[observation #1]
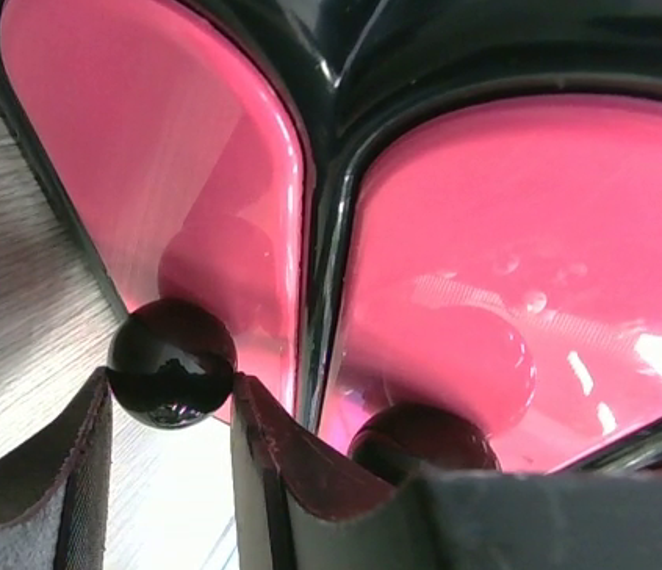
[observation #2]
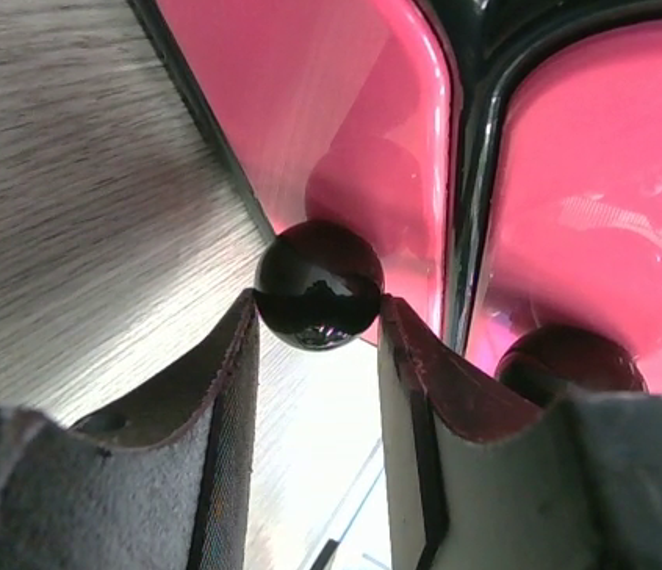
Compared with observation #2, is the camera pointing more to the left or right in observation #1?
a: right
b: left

a

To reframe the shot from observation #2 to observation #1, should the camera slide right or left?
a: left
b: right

b

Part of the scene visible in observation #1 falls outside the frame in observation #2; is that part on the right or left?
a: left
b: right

b

